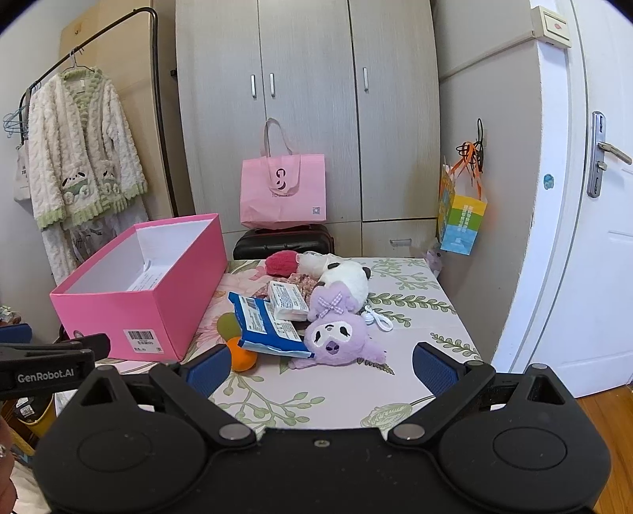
- In terms of distance from the camera, by what margin does the spot at [110, 165] exceed the spot at [505, 333]?
- 22.6 cm.
- Estimate depth: the spot at [208, 216].
- Its depth is about 52.9 cm.
- Let me check the distance from the spot at [436, 325] to the spot at [109, 476].
- Just about 40.4 cm.
- how far the spot at [208, 216] from the spot at [505, 333]
- Straight line: 81.6 cm.
- Need to know how much deeper the spot at [464, 213] is than the spot at [78, 356].
- The gap is 65.6 cm.
- The spot at [436, 325] or the spot at [109, 476], farther from camera?
- That would be the spot at [436, 325].
